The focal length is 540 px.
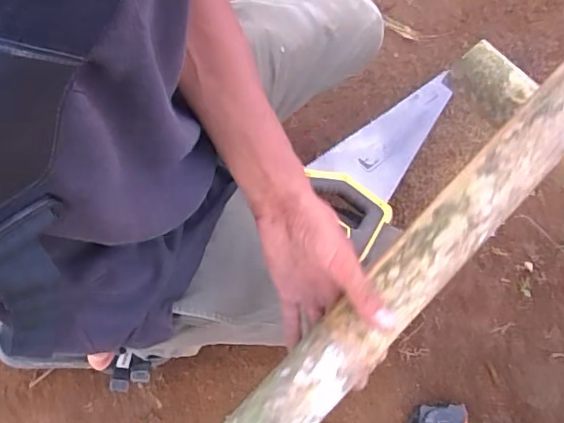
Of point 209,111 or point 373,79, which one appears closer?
point 209,111

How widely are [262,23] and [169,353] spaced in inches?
16.32

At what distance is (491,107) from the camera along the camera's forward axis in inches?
25.23

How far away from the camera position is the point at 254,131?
0.469 metres

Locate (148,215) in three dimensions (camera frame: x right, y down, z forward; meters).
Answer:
(-0.089, 0.003, 0.350)

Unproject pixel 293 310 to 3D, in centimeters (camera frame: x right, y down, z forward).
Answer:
(1.0, 9.3, 50.5)

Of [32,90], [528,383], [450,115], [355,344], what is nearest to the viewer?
[32,90]

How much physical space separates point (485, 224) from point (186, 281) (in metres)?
0.266

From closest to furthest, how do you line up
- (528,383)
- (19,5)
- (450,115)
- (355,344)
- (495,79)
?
(19,5), (355,344), (495,79), (528,383), (450,115)

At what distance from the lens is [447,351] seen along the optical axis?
0.812 m

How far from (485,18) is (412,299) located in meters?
0.806

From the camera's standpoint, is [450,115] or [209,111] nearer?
[209,111]

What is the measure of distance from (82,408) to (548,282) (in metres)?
0.723

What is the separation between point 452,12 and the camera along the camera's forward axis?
1.080m

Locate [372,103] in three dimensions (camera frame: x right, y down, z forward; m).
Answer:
(0.158, -0.192, 0.978)

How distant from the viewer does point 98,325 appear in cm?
45.8

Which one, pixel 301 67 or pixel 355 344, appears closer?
pixel 355 344

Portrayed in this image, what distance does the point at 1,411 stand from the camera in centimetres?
71.7

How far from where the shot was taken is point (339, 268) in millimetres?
448

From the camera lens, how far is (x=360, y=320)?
448 millimetres

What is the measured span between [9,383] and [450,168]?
761mm

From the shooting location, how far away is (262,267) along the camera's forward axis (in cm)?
55.5

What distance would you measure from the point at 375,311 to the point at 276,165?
0.147 m
